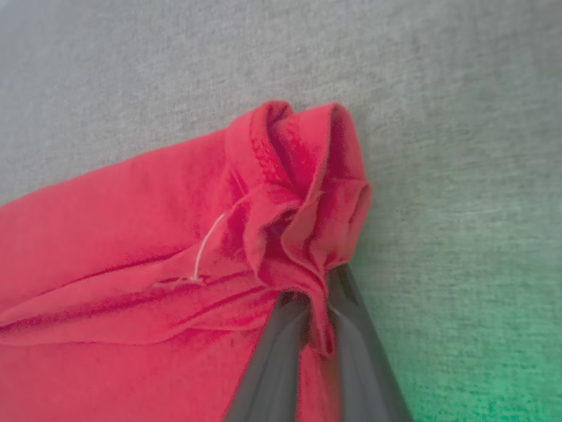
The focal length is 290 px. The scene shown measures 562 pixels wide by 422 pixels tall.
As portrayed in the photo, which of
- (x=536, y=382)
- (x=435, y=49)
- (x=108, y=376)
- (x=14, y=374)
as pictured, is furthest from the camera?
(x=14, y=374)

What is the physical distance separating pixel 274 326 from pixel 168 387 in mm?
66

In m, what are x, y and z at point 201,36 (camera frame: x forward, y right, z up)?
(0.129, -0.035, 0.078)

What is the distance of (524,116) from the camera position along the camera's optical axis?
0.07 meters

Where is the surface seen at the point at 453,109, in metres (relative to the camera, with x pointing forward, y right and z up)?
(0.078, 0.051, 0.030)

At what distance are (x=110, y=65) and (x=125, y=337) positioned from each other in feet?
0.44

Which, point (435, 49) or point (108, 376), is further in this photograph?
point (108, 376)

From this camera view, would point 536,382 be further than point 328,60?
No

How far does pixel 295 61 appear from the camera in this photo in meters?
0.10

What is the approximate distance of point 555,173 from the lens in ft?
0.21

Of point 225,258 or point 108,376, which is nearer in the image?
point 225,258

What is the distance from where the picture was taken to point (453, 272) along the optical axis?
0.07m

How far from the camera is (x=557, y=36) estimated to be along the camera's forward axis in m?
0.07

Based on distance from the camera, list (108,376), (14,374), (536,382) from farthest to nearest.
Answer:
(14,374) → (108,376) → (536,382)

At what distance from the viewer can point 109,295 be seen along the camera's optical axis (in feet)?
0.39

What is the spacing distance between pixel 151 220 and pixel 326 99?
77mm

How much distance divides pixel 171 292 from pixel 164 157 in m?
0.05

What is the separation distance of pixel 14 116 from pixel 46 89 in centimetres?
3.6

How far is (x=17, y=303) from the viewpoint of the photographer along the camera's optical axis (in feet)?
0.47

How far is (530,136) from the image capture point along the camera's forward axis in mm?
69

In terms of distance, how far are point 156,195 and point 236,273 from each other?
4.5cm

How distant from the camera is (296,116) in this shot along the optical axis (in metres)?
0.08

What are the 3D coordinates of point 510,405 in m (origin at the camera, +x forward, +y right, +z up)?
(0.065, 0.059, -0.050)
